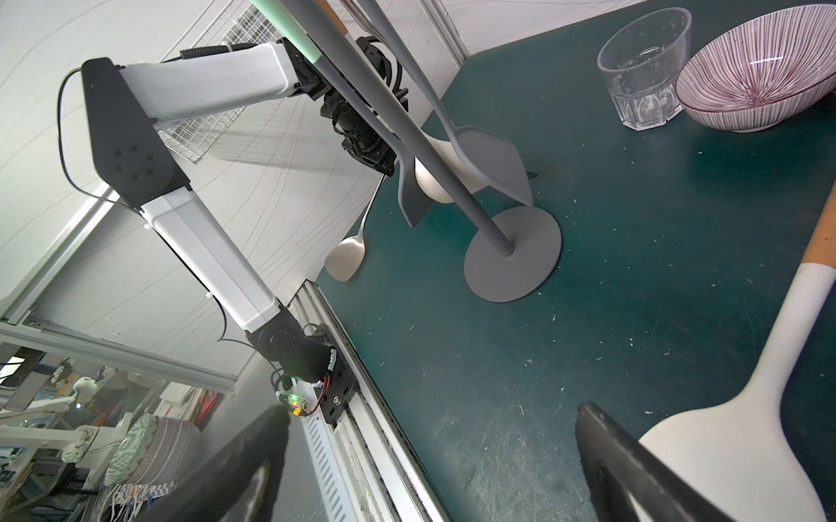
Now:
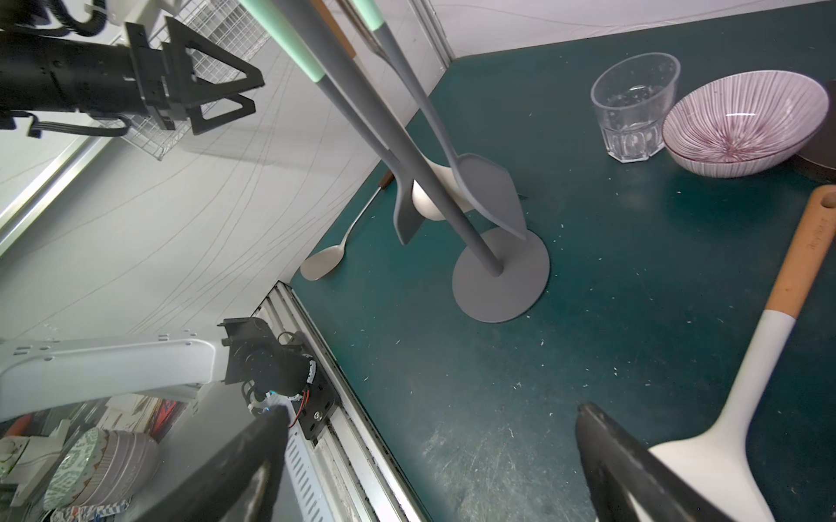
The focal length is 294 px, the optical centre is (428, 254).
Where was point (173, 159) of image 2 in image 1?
[209, 166]
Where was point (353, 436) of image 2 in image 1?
[370, 419]
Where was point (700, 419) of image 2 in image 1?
[726, 387]
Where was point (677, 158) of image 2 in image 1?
[694, 113]
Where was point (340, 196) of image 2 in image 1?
[361, 196]
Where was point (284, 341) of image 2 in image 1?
[308, 332]
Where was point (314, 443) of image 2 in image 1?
[333, 426]
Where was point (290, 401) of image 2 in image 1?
[313, 388]
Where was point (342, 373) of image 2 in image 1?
[360, 360]
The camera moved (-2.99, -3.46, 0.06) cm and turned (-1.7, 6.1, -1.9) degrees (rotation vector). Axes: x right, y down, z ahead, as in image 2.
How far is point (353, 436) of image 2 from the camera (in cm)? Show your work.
In image 1: (370, 419)
Lens distortion: small, but non-square pixels can throw off triangulation
Estimated depth ≈ 40.4 cm
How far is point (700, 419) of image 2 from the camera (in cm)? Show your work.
In image 1: (726, 387)
Lens distortion: small, but non-square pixels can throw off triangulation
Estimated depth ≈ 24.0 cm
